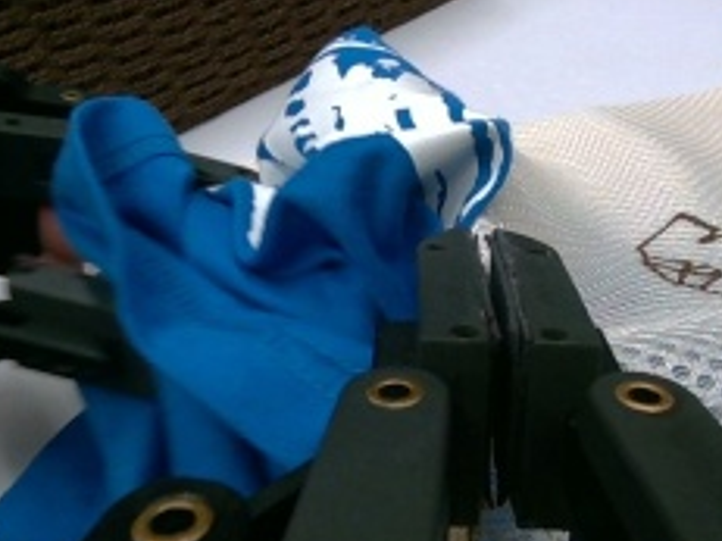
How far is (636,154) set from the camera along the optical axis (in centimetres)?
28.7

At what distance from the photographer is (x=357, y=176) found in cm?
14.3

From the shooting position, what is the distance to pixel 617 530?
0.063 m

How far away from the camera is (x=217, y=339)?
138 mm

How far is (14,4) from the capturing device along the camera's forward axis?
311 mm

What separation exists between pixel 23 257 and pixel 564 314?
16.8 centimetres

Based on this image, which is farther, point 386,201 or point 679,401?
point 386,201

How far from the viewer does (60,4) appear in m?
0.322

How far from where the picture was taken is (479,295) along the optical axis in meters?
0.089

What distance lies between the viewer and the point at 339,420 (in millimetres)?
67

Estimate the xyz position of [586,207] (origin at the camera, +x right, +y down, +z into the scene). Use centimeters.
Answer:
(9.1, -2.5, 26.8)

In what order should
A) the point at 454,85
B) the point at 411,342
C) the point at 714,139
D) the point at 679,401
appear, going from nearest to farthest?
the point at 679,401 < the point at 411,342 < the point at 714,139 < the point at 454,85

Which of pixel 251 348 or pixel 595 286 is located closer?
pixel 251 348

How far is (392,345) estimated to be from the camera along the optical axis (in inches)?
3.56

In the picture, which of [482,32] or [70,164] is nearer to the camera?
[70,164]

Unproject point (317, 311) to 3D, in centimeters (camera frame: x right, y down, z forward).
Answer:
(-0.9, 0.8, 14.4)

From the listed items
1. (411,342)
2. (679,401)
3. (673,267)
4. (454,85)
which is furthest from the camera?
(454,85)

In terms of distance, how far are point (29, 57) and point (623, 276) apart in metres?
0.279

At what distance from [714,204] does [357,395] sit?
236 mm

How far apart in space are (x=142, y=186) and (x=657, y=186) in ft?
0.676

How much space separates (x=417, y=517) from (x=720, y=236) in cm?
23.3

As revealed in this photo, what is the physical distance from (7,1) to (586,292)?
0.905 feet

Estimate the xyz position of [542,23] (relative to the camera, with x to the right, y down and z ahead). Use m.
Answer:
(0.115, -0.156, 0.417)
